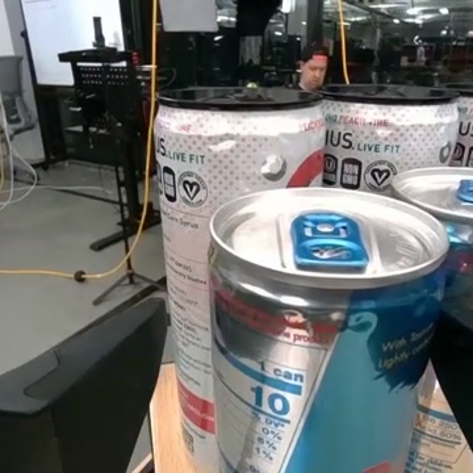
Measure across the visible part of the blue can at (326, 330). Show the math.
Real size ~ 4.6 cm
Endpoints: (212, 330), (432, 330)
Apparent size = 432 - 212 = 220 px
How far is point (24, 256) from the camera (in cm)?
257.2
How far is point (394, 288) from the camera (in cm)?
7.8
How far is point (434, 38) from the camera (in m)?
3.150
